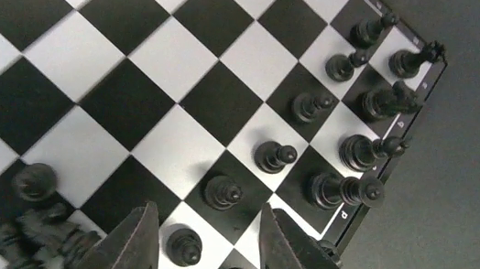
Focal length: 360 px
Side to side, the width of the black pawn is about 17 mm.
